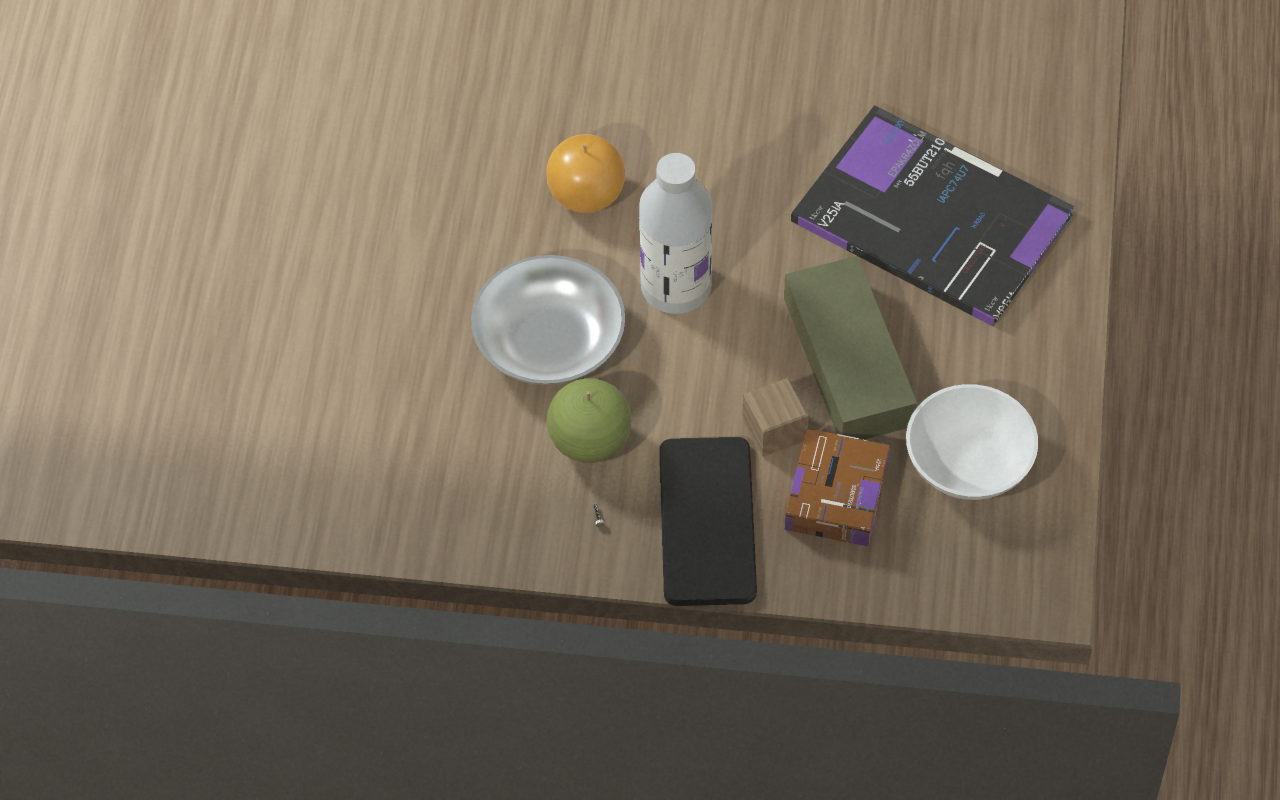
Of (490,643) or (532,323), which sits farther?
(532,323)

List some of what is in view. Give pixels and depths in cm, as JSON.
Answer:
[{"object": "bottle", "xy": [676, 237], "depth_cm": 274.9}, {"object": "bowl", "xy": [548, 319], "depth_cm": 283.3}]

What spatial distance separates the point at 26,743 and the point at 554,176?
32.16 inches

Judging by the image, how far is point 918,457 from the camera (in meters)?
2.747

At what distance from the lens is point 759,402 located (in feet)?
9.016

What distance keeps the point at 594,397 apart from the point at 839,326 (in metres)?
0.213

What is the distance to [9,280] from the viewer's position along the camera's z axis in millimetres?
2864

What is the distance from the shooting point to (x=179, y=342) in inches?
111.41

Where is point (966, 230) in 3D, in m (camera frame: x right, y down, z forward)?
(0.267, -0.139, 2.867)

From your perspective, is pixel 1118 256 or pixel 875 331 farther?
pixel 1118 256

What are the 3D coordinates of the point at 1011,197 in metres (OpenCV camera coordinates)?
(0.306, -0.167, 2.884)

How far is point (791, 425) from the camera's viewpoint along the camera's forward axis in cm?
274.4

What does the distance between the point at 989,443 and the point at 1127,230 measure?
0.917m

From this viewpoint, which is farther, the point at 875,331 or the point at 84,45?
the point at 84,45

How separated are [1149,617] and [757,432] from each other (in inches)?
30.38

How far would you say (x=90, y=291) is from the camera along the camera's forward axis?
285.7 cm

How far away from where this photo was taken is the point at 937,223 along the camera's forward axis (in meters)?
2.871

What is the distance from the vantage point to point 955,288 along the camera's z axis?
2.836 m
